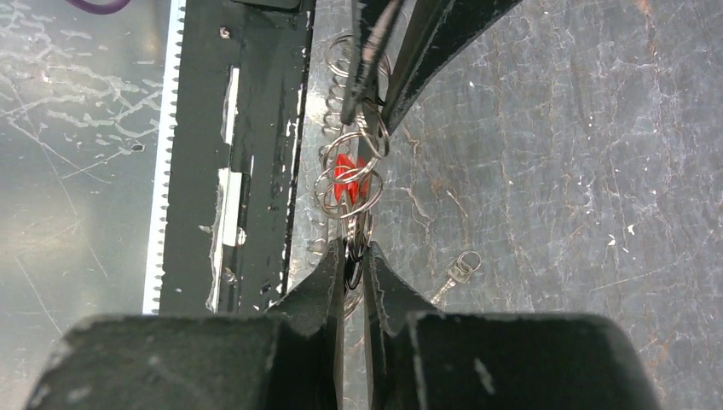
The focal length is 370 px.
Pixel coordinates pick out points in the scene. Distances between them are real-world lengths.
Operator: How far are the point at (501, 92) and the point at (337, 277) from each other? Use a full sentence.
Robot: Going straight from the point at (501, 92) to the point at (337, 277) covers 331 mm.
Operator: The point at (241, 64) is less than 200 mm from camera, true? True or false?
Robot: false
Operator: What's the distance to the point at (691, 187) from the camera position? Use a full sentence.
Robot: The depth at the point at (691, 187) is 387 mm.
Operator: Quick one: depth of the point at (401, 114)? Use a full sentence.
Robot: The camera sees the point at (401, 114) at a depth of 137 mm.
